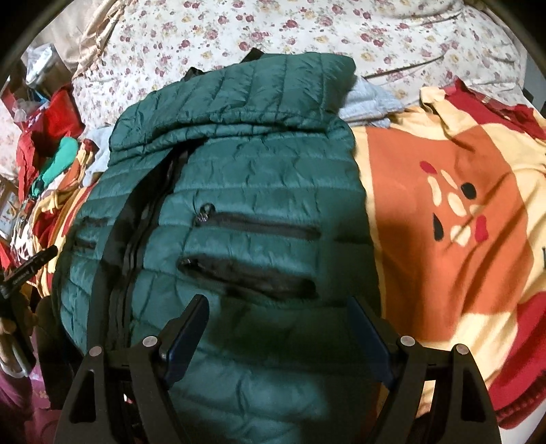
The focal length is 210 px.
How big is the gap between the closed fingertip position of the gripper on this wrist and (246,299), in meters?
0.022

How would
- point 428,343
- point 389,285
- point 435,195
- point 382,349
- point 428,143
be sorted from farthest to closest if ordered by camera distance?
1. point 428,143
2. point 435,195
3. point 389,285
4. point 428,343
5. point 382,349

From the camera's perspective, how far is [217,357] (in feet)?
0.407

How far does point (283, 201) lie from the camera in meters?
0.174

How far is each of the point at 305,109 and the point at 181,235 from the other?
19.0cm

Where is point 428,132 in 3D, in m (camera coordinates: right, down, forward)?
(0.273, -0.194, 0.263)

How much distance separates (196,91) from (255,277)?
29.3cm

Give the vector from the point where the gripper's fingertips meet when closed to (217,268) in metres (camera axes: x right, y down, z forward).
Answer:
(-0.045, -0.016, 0.025)

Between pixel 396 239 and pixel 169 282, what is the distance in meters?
0.196

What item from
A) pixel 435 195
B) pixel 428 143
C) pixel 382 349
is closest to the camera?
pixel 382 349

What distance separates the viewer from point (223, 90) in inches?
9.29

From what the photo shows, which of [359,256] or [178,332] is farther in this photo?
[359,256]

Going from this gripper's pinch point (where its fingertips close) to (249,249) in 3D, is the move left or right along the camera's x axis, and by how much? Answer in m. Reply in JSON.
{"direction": "left", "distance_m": 0.021}

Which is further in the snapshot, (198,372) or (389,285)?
(389,285)

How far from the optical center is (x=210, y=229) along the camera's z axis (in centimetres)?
17.4

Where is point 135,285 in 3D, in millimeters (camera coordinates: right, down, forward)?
(-130, 40, 162)

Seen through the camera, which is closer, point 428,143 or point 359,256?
point 359,256

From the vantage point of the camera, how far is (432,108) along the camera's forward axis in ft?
0.823

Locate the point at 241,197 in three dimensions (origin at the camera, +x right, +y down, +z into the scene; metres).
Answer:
(-0.030, -0.040, 0.183)

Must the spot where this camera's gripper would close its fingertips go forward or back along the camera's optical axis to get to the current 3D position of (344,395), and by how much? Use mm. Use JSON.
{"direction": "back", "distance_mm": 29}

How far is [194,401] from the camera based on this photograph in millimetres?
115

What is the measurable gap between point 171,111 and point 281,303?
298mm

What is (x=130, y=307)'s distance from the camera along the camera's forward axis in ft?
0.507

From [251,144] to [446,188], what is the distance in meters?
0.251

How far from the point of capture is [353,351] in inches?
4.47

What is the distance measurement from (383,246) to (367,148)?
15.0 centimetres

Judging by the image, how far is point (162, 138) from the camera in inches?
10.28
